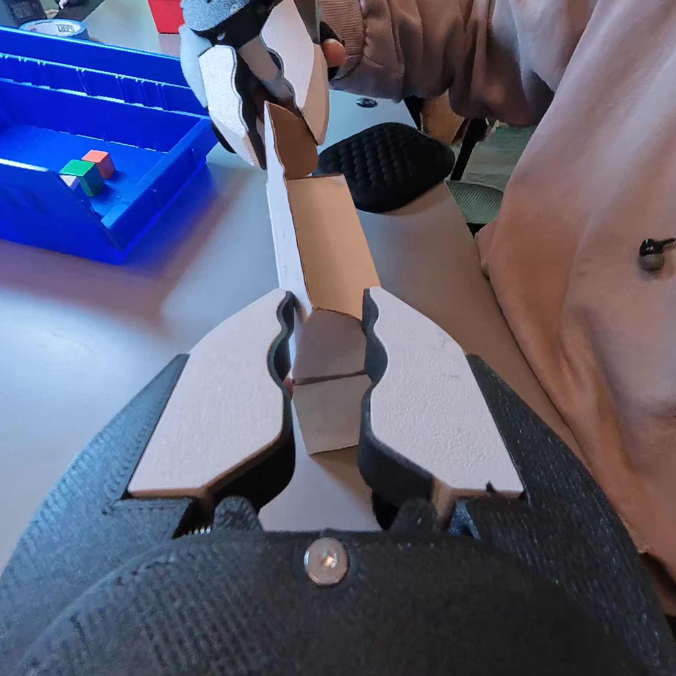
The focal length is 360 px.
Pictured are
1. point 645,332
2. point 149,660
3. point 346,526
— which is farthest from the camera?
point 645,332

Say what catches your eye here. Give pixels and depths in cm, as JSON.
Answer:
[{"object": "blue bin", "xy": [42, 113], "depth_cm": 40.9}, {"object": "white mailer box", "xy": [327, 224], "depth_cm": 17.5}, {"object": "grey table", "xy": [19, 352], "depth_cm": 26.1}, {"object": "green cube", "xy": [81, 171], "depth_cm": 34.4}]

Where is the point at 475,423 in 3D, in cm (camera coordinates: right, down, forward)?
(2.9, 1.8, 7.8)

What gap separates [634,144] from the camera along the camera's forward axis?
0.264 metres

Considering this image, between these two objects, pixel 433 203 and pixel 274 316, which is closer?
pixel 274 316

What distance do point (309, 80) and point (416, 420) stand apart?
0.213 m

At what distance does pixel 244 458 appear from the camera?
0.069 metres

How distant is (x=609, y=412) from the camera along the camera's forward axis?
272 mm

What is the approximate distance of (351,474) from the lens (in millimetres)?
239

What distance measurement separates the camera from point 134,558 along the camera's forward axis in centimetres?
5.5

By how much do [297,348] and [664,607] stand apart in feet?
1.030

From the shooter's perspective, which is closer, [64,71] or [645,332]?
[645,332]

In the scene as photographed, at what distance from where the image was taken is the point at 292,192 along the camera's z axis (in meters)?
0.182

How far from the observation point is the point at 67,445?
0.230m

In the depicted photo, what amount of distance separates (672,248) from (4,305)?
19.69 inches

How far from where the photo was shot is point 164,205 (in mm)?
331

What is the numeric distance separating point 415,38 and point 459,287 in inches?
10.04

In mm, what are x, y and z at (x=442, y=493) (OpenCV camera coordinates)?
(18, 27, 66)
